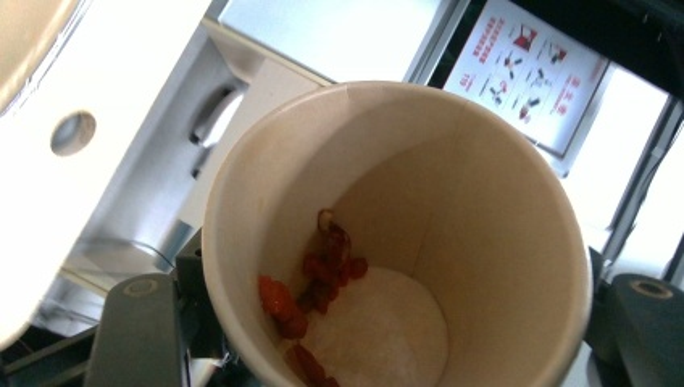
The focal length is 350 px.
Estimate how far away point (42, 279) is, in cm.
38.9
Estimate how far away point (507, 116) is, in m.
1.476
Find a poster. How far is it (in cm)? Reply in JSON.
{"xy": [526, 71], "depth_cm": 148.1}
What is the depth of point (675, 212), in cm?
147.5
